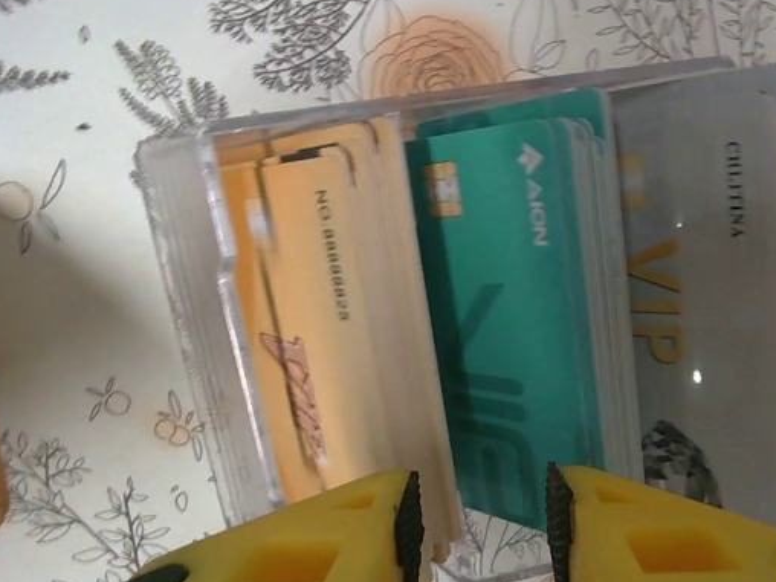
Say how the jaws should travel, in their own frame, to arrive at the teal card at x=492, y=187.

Right by 0.002 meters, up by 0.038 meters, forward by 0.040 meters.

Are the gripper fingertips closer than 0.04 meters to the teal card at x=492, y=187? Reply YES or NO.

NO.

